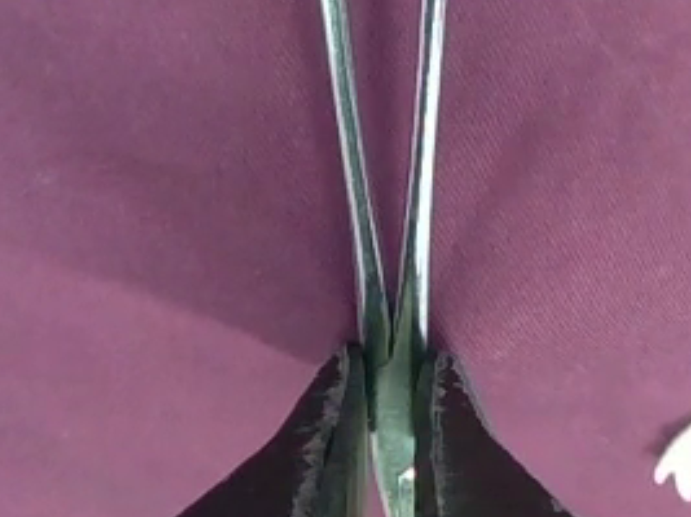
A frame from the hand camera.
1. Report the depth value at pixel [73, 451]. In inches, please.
8.2
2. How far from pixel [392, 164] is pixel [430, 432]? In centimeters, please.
5.5
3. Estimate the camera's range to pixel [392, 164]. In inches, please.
6.1
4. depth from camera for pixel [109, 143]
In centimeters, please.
15.4
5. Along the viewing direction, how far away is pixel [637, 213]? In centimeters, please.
16.8
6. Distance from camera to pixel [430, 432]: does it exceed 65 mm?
Yes.
